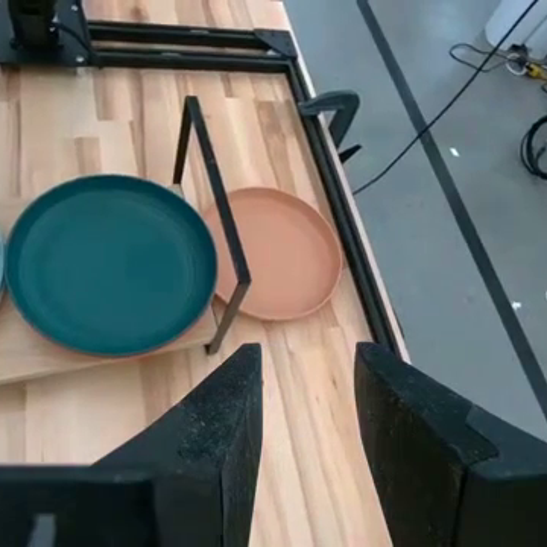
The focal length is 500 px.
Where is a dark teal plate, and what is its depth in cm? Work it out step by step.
Pixel: (110, 245)
Endpoints: (6, 265), (216, 265)
Size in pixels = 216 - 6 = 210 px
Real size ≈ 19.0 cm
Distance = focal length * real size / size in pixels = 500 * 19.0 / 210 = 45.2 cm
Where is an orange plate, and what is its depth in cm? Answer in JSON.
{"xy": [289, 237], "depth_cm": 64.8}
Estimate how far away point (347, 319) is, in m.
0.613
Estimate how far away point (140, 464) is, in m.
0.058
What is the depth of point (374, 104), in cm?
216.7
